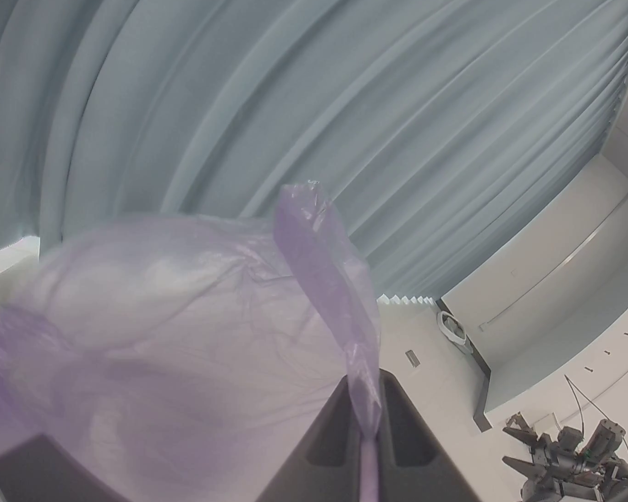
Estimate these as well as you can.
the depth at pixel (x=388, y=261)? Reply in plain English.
The estimated depth of pixel (x=388, y=261) from the camera is 1.183 metres.
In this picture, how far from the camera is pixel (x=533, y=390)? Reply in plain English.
The distance from the camera to pixel (x=533, y=390) is 0.971 metres.
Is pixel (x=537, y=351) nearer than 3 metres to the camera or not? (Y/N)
Y
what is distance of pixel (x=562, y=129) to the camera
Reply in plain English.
The camera is separated from pixel (x=562, y=129) by 0.781 metres.
